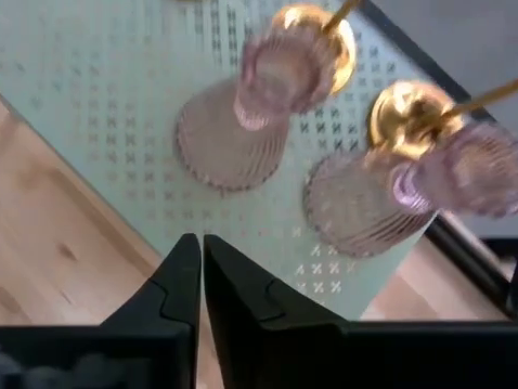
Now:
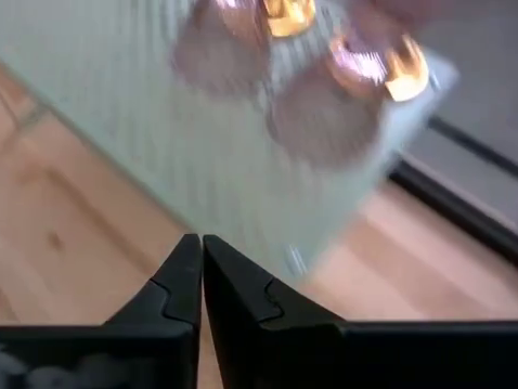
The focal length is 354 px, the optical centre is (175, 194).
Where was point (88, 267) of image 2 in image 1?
[99, 277]
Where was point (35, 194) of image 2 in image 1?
[39, 197]
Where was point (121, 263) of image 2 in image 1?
[131, 274]
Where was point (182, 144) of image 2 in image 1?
[219, 226]
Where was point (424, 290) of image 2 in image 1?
[396, 301]
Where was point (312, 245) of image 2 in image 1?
hidden
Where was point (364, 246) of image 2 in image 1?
hidden
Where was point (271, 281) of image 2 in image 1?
on the gripper
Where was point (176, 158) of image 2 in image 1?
hidden
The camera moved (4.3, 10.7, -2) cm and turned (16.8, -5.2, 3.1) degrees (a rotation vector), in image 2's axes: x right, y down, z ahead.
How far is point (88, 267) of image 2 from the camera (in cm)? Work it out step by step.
Match in image 1: (99, 277)
Lens distortion: small
Corrected for the turn = (99, 277) rotated by (-16.8, 5.2, -3.1) degrees = (133, 400)
Disparity in y = 400 - 267 = 133 px
Pixels from centre = 400 - 194 = 206 px
Depth = (focal length * move down - pixels from centre * move ahead) / disparity = (354 * 10.7 - 206 * (-2)) / 133 = (3787.8 - (-412)) / 133 = 4199.8 / 133 = 31.6 cm
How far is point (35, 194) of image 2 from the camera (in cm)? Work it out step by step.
Match in image 1: (39, 197)
Lens distortion: small
Corrected for the turn = (39, 197) rotated by (-16.8, 5.2, -3.1) degrees = (72, 309)
Disparity in y = 309 - 194 = 115 px
Pixels from centre = 309 - 194 = 115 px
Depth = (focal length * move down - pixels from centre * move ahead) / disparity = (354 * 10.7 - 115 * (-2)) / 115 = (3787.8 - (-230)) / 115 = 4017.8 / 115 = 34.9 cm
